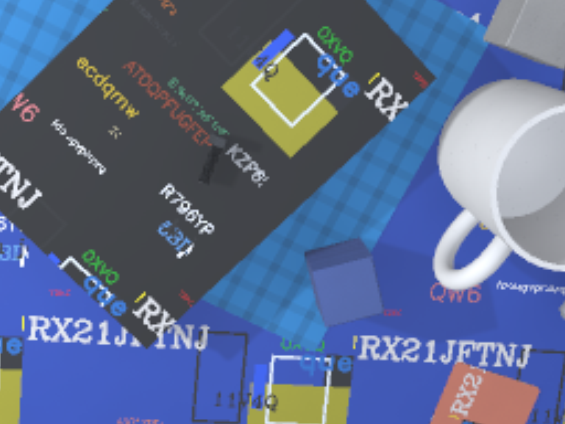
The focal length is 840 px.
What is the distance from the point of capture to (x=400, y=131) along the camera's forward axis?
0.461m

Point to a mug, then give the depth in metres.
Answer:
(546, 179), 0.476 metres

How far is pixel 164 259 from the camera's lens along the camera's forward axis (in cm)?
44.1

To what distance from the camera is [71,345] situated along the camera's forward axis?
0.474 metres

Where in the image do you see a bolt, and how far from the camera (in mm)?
(212, 155), 421 mm

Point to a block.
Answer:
[345, 281]

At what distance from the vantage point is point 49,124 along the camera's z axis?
41.3cm

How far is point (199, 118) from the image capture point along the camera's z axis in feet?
1.382

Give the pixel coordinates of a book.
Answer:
(184, 78)
